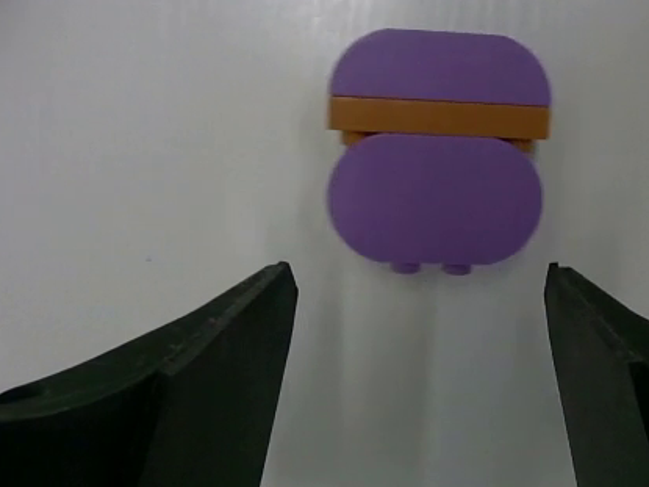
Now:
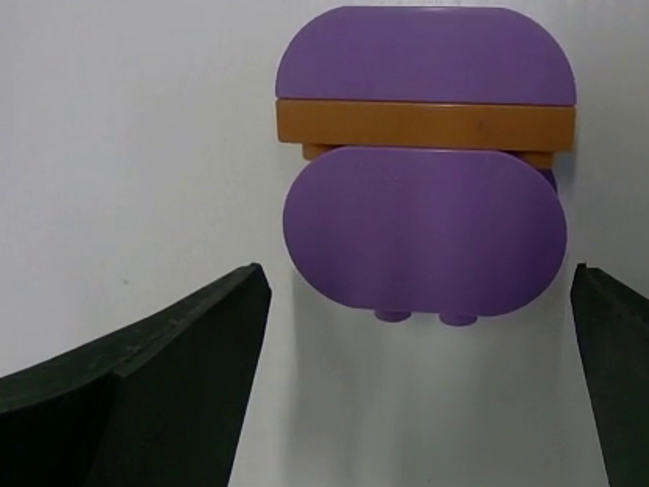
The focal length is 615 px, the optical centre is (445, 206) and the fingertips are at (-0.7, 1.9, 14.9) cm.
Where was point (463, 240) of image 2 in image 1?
[467, 205]
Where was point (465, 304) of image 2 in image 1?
[465, 255]
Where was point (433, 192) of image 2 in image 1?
[446, 169]
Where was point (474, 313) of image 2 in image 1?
[469, 263]
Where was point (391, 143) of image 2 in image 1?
[418, 131]
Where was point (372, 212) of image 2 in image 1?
[400, 184]
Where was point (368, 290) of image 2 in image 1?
[392, 246]
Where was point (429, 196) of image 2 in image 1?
[443, 172]
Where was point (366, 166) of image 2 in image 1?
[398, 149]
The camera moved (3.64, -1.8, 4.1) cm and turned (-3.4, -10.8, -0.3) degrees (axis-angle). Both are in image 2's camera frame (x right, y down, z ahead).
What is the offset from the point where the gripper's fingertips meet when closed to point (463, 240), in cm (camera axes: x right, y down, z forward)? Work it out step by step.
In image 1: (467, 205)
Lens distortion: small
With the camera's turn undone = (467, 205) rotated by (3.4, 10.8, 0.3) degrees = (586, 168)
Disparity in x = 586 - 463 = 123 px
Pixels from centre = 586 - 445 = 141 px
Depth = (focal length × move right - pixels from centre × move ahead) / disparity = (615 × 3.64 - 141 × 4.1) / 123 = (2238.6 - 578.1) / 123 = 1660.5 / 123 = 13.5 cm
Right of the camera = (x - centre x) × depth / focal length = (463 - 445) × 13.5 / 615 = 0.4 cm
Down from the camera = (y - centre y) × depth / focal length = (240 - 206) × 13.5 / 615 = 0.7 cm
Offset = (right, down, depth) - fingertips = (0.4, 0.7, 13.5) - (-0.7, 1.9, 14.9) = (1.1, -1.2, -1.4) cm
Between the fingers? maybe
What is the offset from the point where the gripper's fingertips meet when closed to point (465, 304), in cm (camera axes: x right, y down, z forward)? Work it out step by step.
In image 1: (465, 255)
Lens distortion: small
With the camera's turn undone = (465, 255) rotated by (3.4, 10.8, 0.3) degrees = (583, 219)
Disparity in x = 583 - 465 = 118 px
Pixels from centre = 583 - 445 = 138 px
Depth = (focal length × move right - pixels from centre × move ahead) / disparity = (615 × 3.64 - 138 × 4.1) / 118 = (2238.6 - 565.8) / 118 = 1672.8 / 118 = 14.2 cm
Right of the camera = (x - centre x) × depth / focal length = (465 - 445) × 14.2 / 615 = 0.5 cm
Down from the camera = (y - centre y) × depth / focal length = (304 - 206) × 14.2 / 615 = 2.3 cm
Offset = (right, down, depth) - fingertips = (0.5, 2.3, 14.2) - (-0.7, 1.9, 14.9) = (1.2, 0.4, -0.7) cm
Between the fingers? yes
